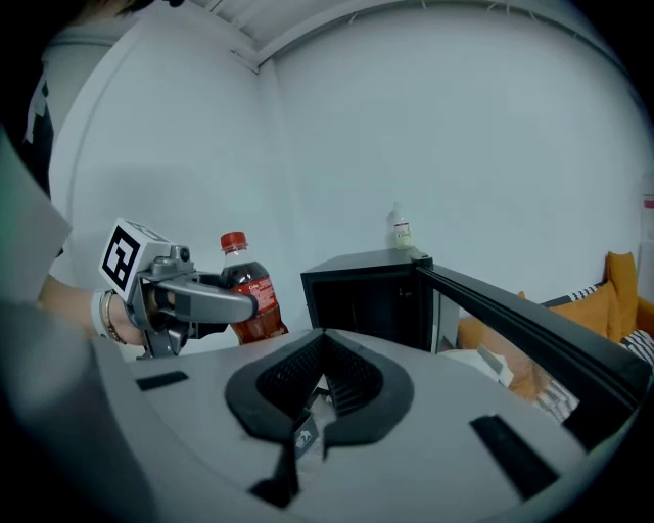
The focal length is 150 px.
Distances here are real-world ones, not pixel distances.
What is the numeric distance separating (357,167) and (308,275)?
56.6 centimetres

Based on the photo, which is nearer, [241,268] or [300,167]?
[241,268]

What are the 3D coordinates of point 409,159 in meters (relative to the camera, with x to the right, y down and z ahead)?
(0.367, -0.443, 0.578)

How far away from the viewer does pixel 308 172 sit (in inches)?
30.33

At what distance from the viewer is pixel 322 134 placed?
699 millimetres

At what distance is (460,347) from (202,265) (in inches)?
43.92

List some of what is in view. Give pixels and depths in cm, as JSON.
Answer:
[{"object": "bottle", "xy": [267, 294], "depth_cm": 15.8}]

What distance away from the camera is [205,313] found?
4.49 inches

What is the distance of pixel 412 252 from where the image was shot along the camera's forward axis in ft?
1.593

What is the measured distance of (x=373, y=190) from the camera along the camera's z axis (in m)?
0.669

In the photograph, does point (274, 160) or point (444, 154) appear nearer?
point (444, 154)

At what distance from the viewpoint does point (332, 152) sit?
0.702 metres

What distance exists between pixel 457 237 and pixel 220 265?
40.23 inches

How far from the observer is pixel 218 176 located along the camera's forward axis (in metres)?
0.566

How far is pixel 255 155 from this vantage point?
29.63 inches

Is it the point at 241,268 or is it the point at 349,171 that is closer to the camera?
the point at 241,268

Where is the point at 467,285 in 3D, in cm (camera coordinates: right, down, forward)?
(20.1, 3.9, 17.5)

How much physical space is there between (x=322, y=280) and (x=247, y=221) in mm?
503
